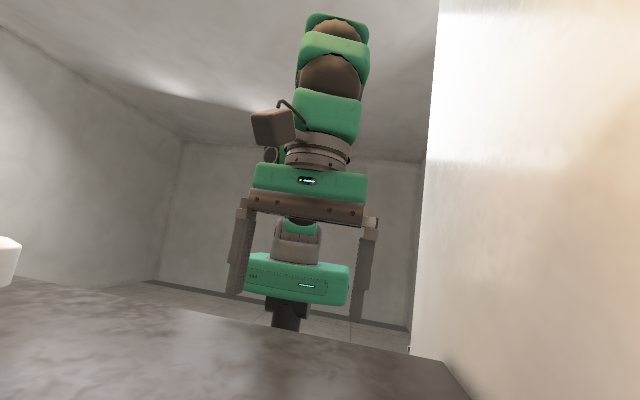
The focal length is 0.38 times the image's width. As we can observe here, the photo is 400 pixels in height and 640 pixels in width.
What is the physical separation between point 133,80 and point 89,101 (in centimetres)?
72.1

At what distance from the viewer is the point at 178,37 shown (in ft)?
7.136

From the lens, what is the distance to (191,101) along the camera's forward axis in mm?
3301

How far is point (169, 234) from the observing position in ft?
15.349

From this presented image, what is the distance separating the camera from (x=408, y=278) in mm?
4062

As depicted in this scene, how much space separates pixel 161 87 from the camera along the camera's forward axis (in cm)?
305.7

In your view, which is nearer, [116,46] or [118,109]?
[116,46]

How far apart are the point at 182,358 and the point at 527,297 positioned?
0.476 metres

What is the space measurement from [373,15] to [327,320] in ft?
11.647

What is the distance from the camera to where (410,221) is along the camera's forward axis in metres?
4.206

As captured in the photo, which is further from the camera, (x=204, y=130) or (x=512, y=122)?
(x=204, y=130)

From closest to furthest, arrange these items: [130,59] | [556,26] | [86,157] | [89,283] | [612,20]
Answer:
[612,20] → [556,26] → [130,59] → [86,157] → [89,283]

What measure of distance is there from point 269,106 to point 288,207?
124.45 inches

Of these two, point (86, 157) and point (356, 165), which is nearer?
point (86, 157)

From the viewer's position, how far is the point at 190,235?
4626 mm

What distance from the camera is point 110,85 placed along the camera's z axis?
319.3 cm

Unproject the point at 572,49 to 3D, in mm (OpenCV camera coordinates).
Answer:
(282, -168, 288)

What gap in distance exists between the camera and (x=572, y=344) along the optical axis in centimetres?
24.3

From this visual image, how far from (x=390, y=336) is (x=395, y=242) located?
1.387 meters

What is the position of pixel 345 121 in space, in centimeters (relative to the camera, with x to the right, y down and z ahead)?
(2.4, -7.3, 24.2)

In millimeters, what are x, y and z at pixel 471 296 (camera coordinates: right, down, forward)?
(263, 168, 449)

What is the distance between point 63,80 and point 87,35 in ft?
3.170

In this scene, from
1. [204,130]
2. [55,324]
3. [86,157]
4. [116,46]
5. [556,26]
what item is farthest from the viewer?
[204,130]
